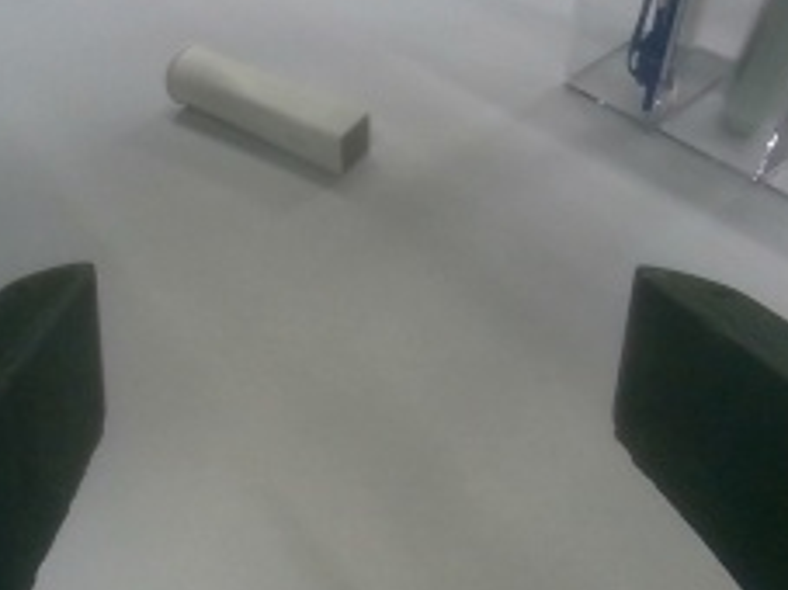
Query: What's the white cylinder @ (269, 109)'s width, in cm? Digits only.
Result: 2.5
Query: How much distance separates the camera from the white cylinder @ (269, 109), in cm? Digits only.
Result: 28.6
